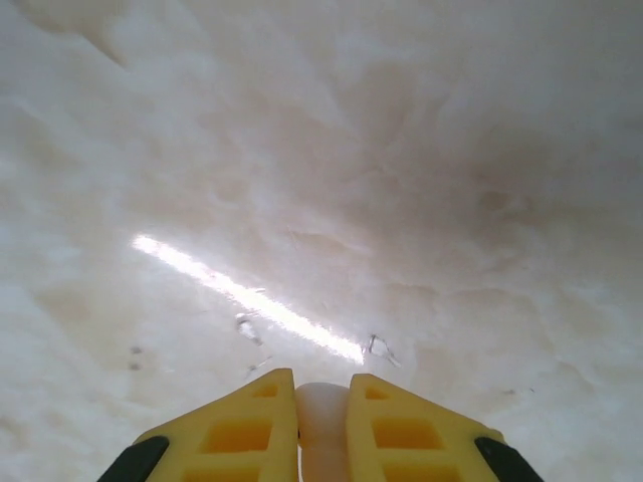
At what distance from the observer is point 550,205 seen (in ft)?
0.422

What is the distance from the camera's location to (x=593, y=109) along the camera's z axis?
0.119 m

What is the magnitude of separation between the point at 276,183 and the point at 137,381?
0.108m

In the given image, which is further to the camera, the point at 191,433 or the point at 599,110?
the point at 599,110

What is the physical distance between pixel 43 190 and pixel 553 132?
0.182 meters

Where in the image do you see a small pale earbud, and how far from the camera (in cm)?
(320, 427), 8.5 cm

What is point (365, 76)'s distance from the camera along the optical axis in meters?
0.125

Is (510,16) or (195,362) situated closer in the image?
(510,16)

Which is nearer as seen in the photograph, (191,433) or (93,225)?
(191,433)

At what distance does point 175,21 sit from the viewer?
127 millimetres

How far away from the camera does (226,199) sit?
0.465 ft

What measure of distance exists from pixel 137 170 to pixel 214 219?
1.30 inches

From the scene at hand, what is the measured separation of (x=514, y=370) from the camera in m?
0.147

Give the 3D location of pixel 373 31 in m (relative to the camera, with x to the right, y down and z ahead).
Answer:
(0.016, -0.066, 0.121)

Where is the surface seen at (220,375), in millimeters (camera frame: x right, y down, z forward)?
(-42, 54, 164)

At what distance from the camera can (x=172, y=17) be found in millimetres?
127

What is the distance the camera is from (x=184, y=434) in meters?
0.065

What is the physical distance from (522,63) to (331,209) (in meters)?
0.074
